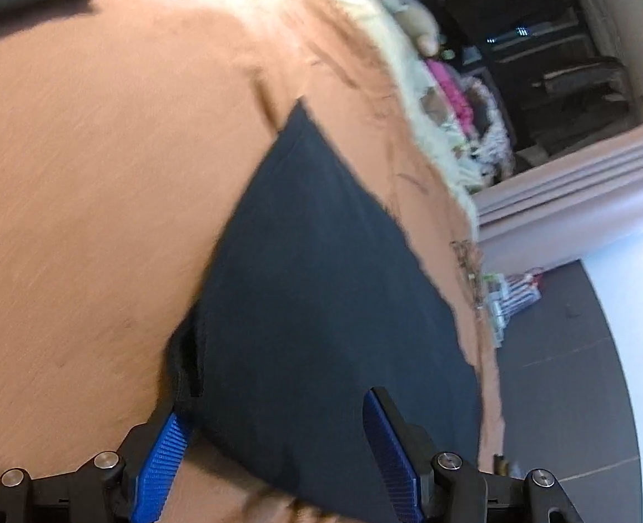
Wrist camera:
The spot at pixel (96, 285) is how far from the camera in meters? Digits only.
0.105
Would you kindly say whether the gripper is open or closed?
The gripper is open, with a clear gap between its two fingers.
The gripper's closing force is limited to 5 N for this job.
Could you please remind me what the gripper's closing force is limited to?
The gripper's closing force is limited to 5 N.
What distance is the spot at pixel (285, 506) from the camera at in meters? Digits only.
0.137
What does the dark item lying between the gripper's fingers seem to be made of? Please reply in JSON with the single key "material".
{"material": "fabric"}
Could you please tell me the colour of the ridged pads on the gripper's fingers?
The ridged pads on the gripper's fingers are blue.
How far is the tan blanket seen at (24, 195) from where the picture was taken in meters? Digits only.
0.088
